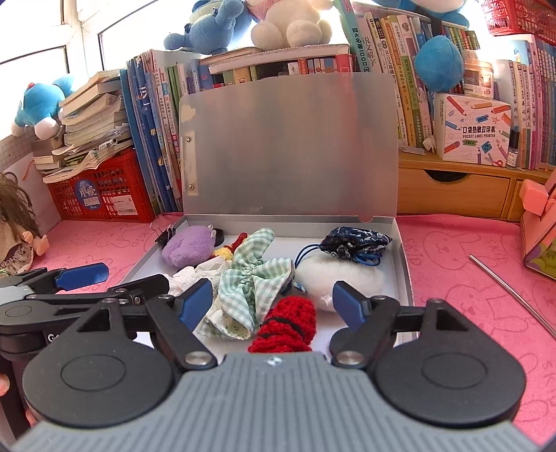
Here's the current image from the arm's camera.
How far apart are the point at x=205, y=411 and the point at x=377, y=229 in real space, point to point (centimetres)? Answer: approximately 30.6 centimetres
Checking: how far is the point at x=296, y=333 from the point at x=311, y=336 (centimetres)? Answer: approximately 1.6 centimetres
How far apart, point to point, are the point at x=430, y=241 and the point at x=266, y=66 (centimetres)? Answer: approximately 33.3 centimetres
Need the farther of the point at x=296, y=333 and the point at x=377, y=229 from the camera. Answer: the point at x=377, y=229
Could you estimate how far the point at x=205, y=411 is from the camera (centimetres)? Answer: approximately 3.8 centimetres
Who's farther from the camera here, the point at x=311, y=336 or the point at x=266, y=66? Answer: the point at x=266, y=66
